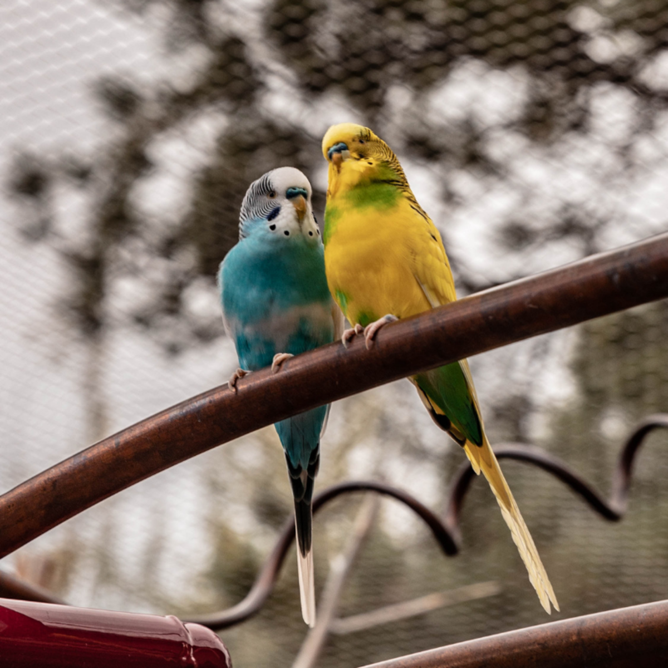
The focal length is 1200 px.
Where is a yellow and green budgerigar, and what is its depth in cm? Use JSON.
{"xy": [403, 286], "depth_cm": 42.5}
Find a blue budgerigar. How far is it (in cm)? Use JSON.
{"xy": [281, 324], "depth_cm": 47.6}
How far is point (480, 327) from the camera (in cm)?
29.5
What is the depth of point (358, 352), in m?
0.312
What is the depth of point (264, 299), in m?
0.477
